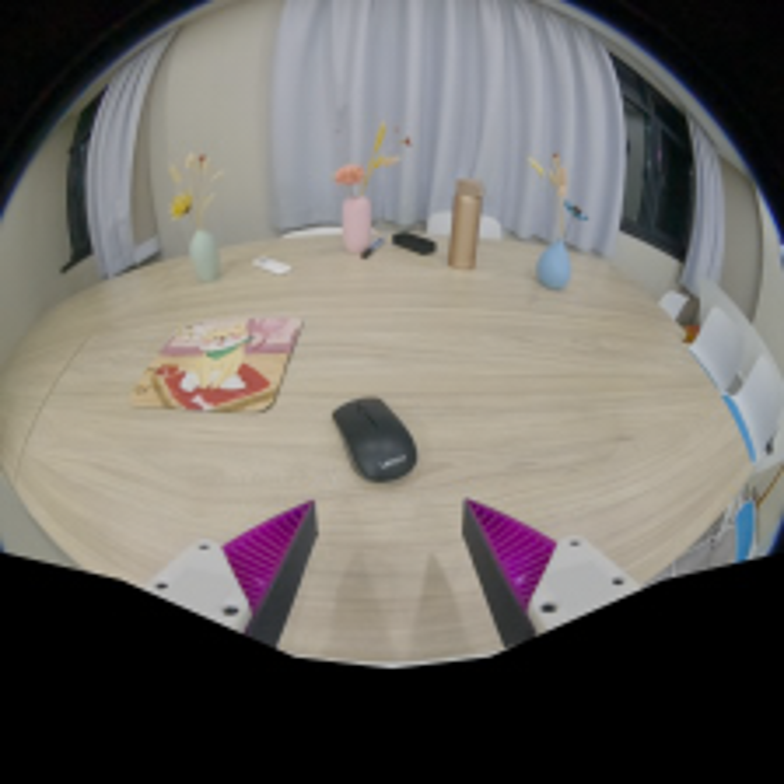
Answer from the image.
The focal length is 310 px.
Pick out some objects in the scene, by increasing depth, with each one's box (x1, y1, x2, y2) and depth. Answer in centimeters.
white plastic object: [528, 536, 640, 634], 7.0 cm
white plastic object: [147, 539, 252, 630], 7.0 cm
black computer mouse: [332, 399, 416, 483], 27.3 cm
cartoon mouse pad: [133, 315, 301, 413], 38.8 cm
light green vase: [189, 228, 220, 284], 55.1 cm
blue vase: [536, 242, 570, 290], 57.4 cm
gold metal bottle: [448, 178, 483, 270], 61.2 cm
pink vase: [343, 196, 371, 256], 62.5 cm
white plastic object: [252, 256, 290, 273], 65.5 cm
black case: [392, 231, 438, 256], 74.1 cm
white chair: [427, 210, 504, 242], 113.8 cm

